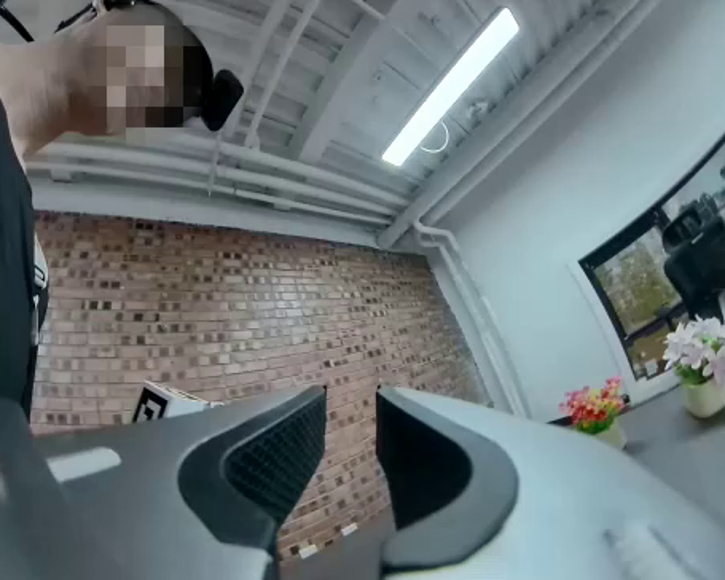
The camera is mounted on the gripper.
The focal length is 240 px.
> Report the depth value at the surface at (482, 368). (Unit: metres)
2.46 m
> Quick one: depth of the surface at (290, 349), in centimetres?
144 cm
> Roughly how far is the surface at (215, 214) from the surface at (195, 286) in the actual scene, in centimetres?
62 cm
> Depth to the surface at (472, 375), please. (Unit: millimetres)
2410 mm
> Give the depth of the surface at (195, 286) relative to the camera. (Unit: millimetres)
1244 mm
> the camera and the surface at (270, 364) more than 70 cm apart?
Yes
